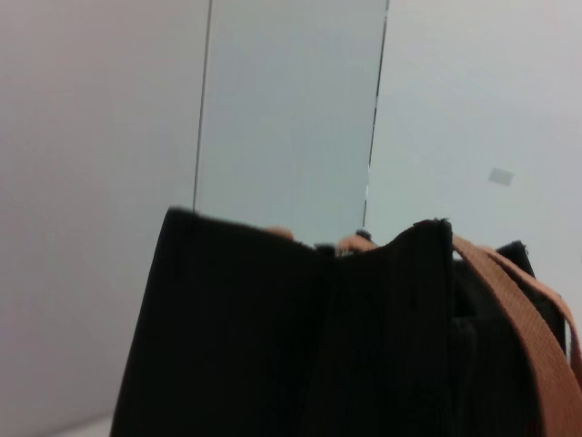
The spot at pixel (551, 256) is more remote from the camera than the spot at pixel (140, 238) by 0.25 metres.
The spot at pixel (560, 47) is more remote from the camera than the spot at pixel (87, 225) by 0.31 metres.
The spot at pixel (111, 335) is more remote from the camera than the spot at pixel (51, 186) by 0.07 metres.
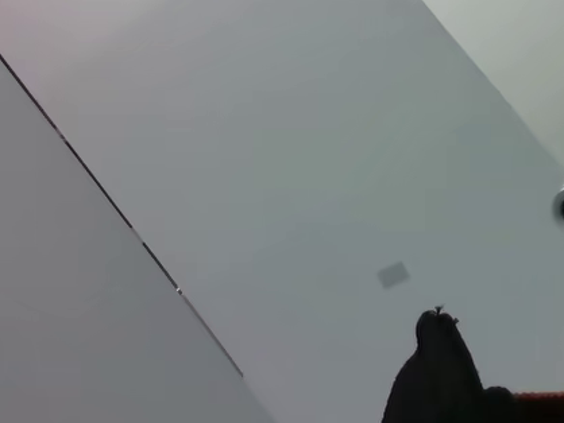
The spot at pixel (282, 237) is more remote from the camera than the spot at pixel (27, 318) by 0.17 metres.
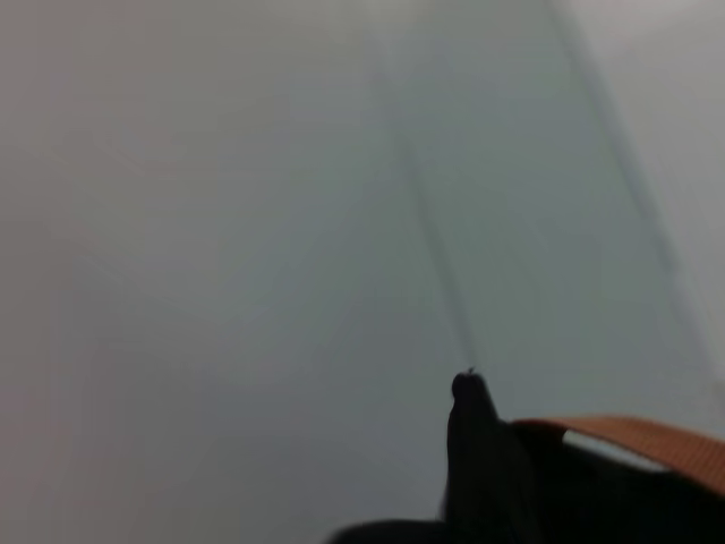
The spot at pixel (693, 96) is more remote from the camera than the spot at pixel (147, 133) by 0.36 metres.
